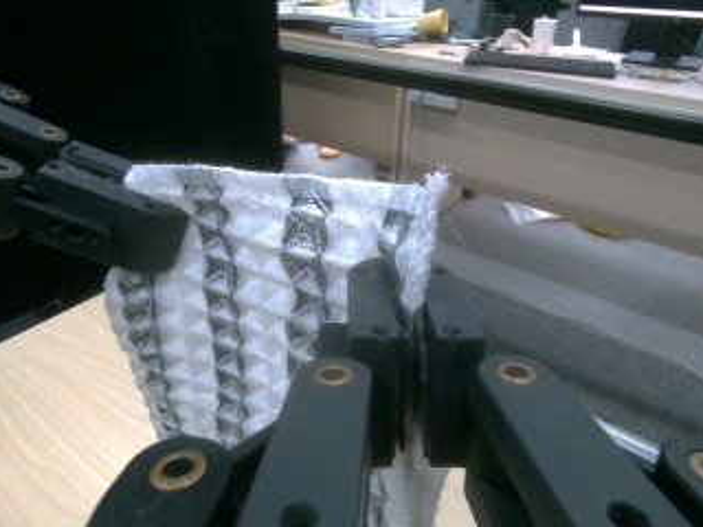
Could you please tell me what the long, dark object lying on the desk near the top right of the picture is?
It is a computer keyboard.

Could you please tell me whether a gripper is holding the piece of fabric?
Yes, a gripper is holding the fabric.

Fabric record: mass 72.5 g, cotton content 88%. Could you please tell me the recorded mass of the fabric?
72.5 g

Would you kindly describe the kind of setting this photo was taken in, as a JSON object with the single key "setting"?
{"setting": "office or lab workspace"}

Taking depth into account, what's the distance between the point at pixel (249, 297) and the surface at (458, 319) (m)? Just the number.
0.07

